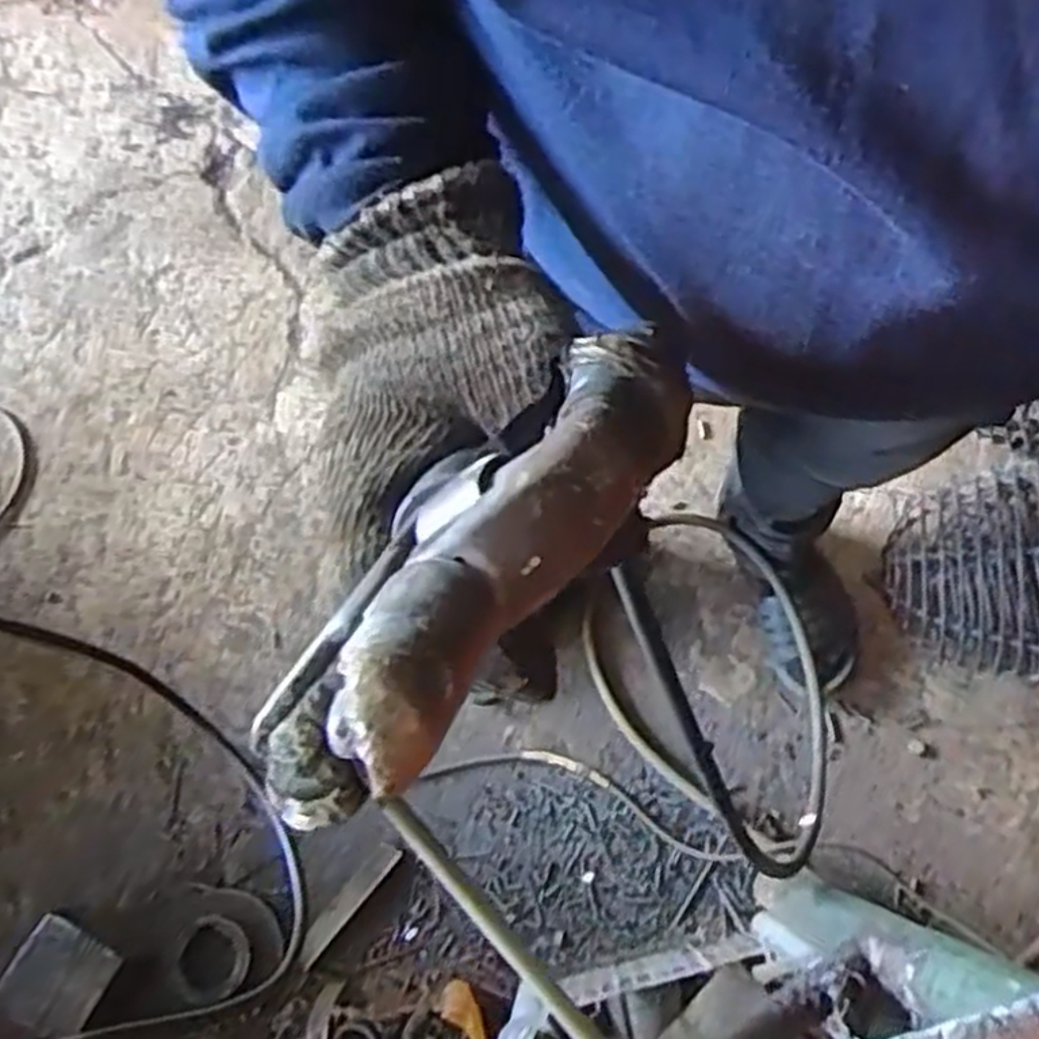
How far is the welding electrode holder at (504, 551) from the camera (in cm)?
22.1
